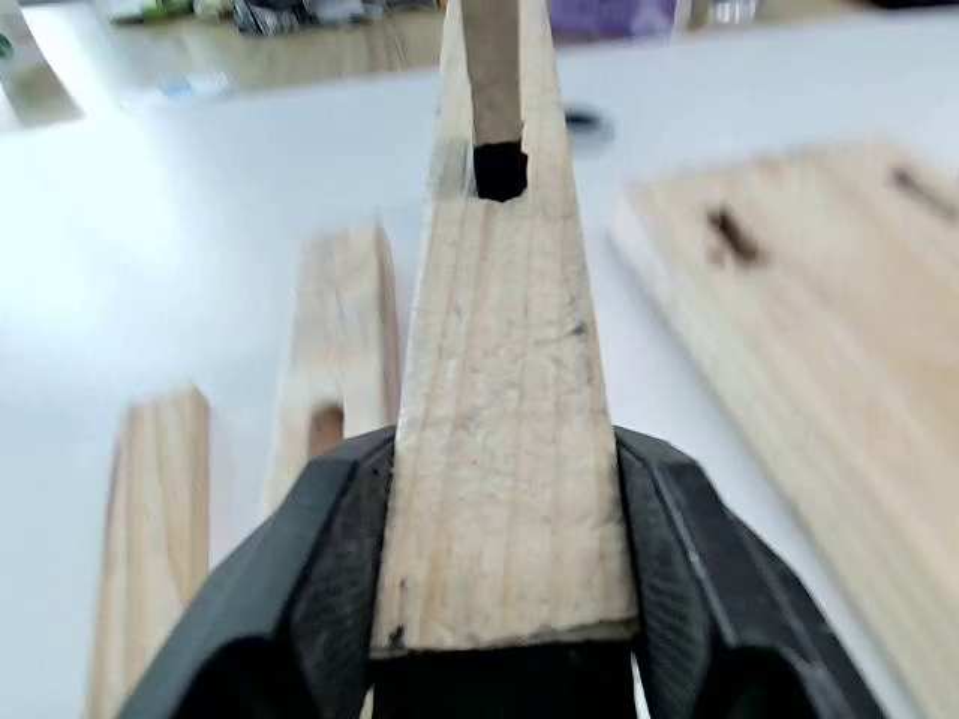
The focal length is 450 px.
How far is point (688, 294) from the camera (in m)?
0.175
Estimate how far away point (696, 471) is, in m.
0.069
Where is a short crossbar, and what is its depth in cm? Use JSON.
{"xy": [147, 511], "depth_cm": 14.2}
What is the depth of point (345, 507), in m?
0.066
